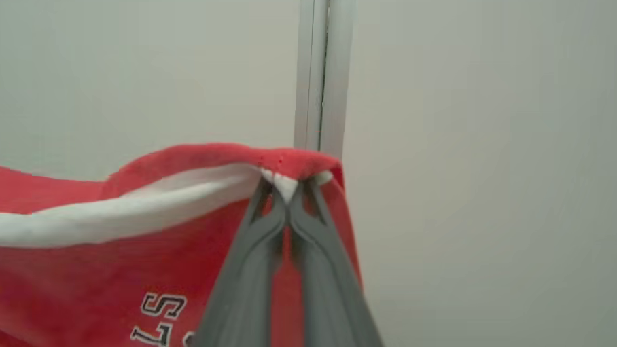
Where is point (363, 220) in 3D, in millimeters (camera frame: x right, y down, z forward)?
(79, 67, 488)

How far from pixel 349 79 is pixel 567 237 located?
0.345 m

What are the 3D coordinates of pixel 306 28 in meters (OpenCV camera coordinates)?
(-0.002, -0.209, 0.467)

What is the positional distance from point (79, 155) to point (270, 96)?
14.85 inches

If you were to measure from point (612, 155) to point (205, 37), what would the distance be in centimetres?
56.7

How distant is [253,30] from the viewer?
0.482 metres

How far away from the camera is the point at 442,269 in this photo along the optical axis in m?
0.475

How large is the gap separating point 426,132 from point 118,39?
509mm

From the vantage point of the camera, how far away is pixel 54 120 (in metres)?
0.575

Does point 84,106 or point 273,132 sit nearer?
point 273,132

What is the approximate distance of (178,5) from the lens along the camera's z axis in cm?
49.5

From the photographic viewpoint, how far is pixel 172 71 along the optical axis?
51.7 centimetres

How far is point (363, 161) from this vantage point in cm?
47.4

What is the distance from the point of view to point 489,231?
0.452 metres

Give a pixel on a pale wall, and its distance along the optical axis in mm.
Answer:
(503, 119), 426 mm

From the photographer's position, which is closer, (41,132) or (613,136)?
(613,136)

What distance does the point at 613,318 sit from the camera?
1.427 ft

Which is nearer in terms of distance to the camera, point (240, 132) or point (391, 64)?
point (391, 64)

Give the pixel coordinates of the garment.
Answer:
(28,281)
